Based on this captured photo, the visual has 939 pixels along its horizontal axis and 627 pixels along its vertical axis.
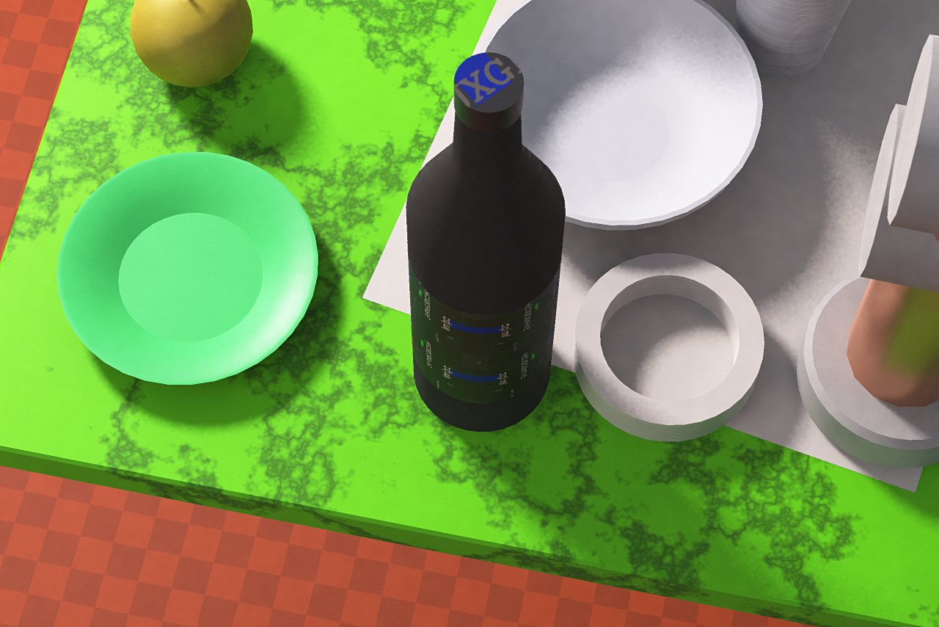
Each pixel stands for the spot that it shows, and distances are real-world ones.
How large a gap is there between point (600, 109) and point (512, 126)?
1.089ft

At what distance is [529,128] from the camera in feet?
4.046

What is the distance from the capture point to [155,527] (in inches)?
80.80

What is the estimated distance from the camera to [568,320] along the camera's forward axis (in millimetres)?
1187

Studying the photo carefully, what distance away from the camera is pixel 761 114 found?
124.5 cm

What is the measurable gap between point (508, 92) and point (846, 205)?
1.240 ft

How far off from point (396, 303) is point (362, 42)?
17.4cm

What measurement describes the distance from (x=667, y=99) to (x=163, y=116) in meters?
0.296

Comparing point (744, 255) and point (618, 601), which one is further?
point (618, 601)

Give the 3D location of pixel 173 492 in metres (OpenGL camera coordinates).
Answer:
(-0.162, -0.098, -1.159)

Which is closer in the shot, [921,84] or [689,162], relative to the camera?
[921,84]

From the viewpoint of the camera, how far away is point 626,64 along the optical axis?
4.113 ft

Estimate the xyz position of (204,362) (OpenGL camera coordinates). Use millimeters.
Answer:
(-145, -27, -1161)

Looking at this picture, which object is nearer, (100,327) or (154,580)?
(100,327)

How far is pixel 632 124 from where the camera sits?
1.237 metres

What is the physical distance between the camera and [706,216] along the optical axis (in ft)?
3.989

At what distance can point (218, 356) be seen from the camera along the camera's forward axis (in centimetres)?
116.4
